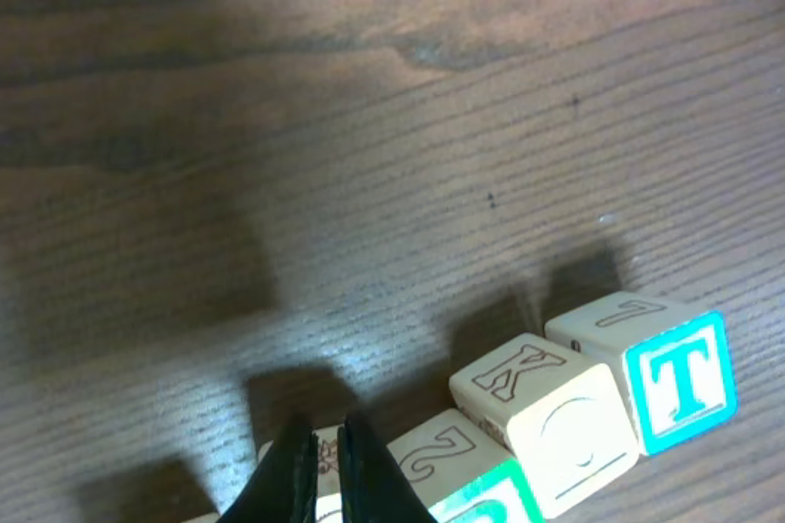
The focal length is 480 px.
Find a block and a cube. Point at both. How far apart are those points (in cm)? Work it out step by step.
Block: at (657, 337), depth ≈ 11.6 cm
Cube: at (463, 473), depth ≈ 11.3 cm
Offset in the image plane ≈ 5.7 cm
Depth offset = 11.6 - 11.3 = 0.3 cm
Total distance = √(offset in the image plane² + depth offset²) = √(5.7² + 0.3²) = 5.7 cm
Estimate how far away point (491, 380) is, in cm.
12.7
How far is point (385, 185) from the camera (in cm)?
12.8
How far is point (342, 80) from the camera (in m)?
0.123
